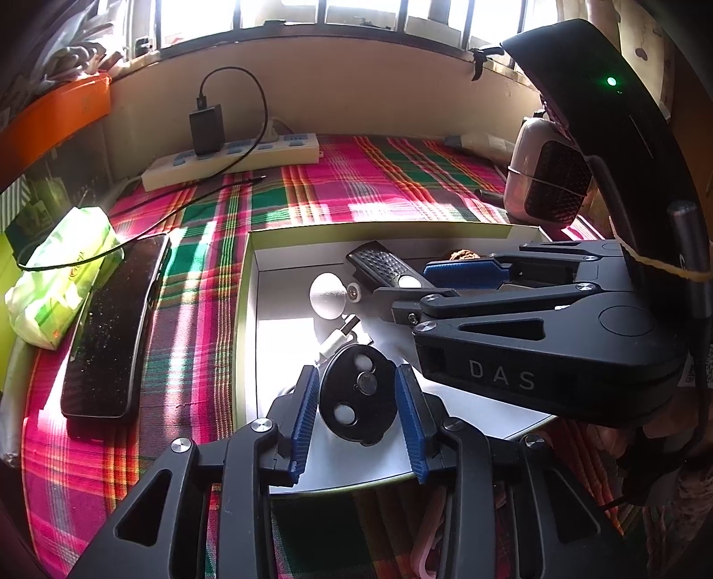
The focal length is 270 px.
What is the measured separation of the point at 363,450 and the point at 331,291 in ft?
0.279

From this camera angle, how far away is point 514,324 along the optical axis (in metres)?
0.068

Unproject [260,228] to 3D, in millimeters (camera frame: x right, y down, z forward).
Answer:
(-83, -64, 222)

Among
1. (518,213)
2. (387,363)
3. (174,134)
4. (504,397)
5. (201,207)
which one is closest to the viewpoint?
(504,397)

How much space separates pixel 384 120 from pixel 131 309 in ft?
1.619

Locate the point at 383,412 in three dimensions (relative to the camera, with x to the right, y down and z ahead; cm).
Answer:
(1.2, 4.8, 11.4)

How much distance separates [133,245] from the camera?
18.3cm

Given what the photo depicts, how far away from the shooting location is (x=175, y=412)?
0.382ft

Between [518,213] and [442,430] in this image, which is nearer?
[442,430]

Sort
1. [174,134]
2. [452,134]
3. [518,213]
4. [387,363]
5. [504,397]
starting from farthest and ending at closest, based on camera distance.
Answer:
[452,134]
[174,134]
[518,213]
[387,363]
[504,397]

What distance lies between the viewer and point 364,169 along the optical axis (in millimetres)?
327

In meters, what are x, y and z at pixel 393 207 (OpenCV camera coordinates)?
(0.037, -0.095, 0.261)

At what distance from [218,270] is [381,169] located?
254mm

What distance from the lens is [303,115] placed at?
38.7cm

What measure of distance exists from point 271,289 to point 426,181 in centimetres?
25.2

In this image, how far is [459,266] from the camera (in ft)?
0.505

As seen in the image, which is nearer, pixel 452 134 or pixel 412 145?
pixel 412 145

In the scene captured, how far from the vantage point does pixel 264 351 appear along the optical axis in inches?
5.74

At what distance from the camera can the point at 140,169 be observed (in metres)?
0.339

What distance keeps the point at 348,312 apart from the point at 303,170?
0.746 ft

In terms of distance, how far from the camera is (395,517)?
3.81 inches

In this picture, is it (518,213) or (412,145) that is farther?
(412,145)

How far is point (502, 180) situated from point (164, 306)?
0.482 metres
